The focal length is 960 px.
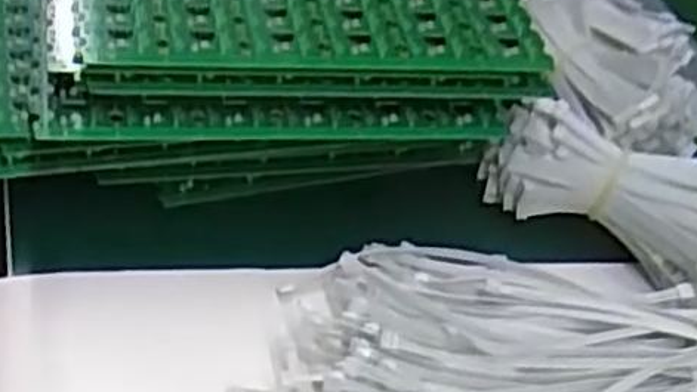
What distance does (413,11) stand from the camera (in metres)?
0.406

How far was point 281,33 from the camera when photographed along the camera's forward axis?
0.380 m

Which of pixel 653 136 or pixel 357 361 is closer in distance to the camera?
pixel 357 361

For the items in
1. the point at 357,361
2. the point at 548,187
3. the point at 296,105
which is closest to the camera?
the point at 357,361

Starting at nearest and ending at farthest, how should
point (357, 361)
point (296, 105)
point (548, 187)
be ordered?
1. point (357, 361)
2. point (296, 105)
3. point (548, 187)

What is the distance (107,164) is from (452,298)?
148mm

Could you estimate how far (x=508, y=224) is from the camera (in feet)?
1.415

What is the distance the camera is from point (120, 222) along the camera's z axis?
1.350 ft

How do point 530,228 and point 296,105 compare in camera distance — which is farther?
point 530,228

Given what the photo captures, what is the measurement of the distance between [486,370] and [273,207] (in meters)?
0.129

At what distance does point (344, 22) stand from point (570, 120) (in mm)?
104

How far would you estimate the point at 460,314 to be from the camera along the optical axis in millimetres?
372

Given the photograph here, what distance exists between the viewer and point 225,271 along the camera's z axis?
0.388 m

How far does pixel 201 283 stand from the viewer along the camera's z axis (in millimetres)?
386

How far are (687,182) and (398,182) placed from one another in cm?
11.8

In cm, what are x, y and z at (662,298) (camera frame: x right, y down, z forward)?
(12.4, 4.2, 40.0)

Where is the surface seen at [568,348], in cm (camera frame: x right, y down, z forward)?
(8.0, 5.7, 36.3)

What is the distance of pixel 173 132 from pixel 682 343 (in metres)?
0.205

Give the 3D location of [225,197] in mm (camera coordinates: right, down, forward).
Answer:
(-54, 1, 417)

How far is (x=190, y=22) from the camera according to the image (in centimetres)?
37.4

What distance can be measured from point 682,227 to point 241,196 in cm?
18.0

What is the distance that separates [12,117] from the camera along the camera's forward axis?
1.209 ft

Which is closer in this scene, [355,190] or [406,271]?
[406,271]
